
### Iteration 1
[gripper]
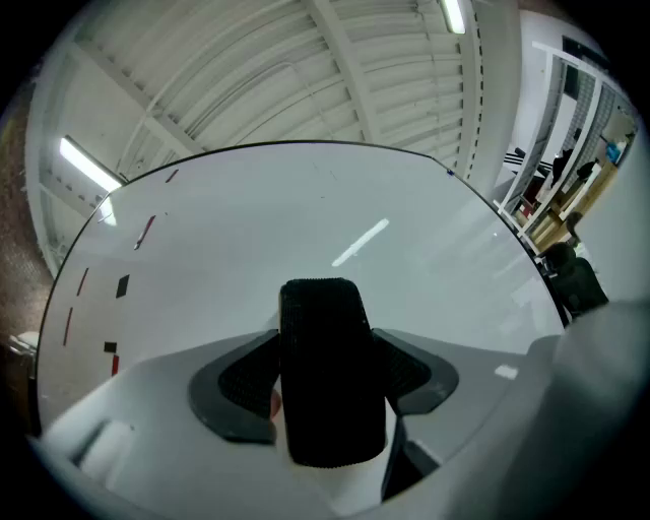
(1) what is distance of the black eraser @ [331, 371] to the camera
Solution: 8.8 cm

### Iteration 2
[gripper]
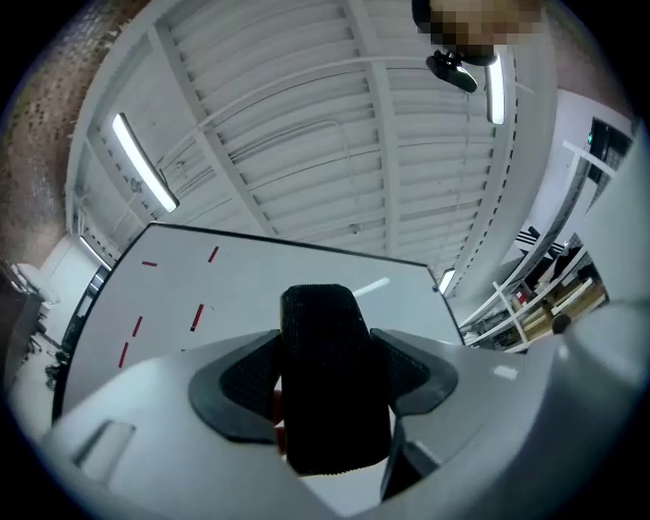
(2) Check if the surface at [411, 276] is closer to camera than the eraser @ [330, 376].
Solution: No
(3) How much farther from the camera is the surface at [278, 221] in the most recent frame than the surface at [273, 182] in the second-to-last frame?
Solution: 163.4 cm
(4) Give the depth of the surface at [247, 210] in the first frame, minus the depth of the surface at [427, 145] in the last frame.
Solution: -100.5 cm
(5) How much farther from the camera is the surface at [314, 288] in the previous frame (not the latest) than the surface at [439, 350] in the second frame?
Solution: 4.9 cm
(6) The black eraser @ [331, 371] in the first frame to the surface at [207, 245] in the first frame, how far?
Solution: 17.1 cm
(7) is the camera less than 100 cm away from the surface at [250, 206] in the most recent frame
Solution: No
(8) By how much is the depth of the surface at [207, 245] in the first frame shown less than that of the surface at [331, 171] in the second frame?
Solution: 127.8 cm
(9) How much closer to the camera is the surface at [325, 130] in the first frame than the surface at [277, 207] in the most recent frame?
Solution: 44.0 cm
